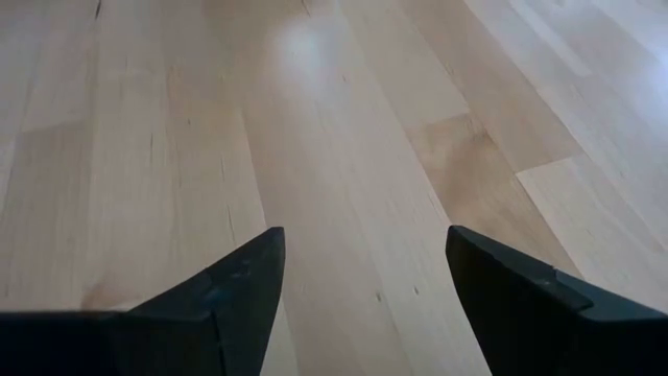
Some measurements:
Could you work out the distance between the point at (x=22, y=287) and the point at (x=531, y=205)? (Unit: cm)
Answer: 26.7cm
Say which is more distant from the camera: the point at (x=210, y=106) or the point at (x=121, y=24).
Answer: the point at (x=121, y=24)
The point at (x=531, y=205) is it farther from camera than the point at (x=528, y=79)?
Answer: no
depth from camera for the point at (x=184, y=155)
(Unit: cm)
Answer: 20.6cm
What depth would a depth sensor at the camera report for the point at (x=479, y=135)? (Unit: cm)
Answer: 20.9cm
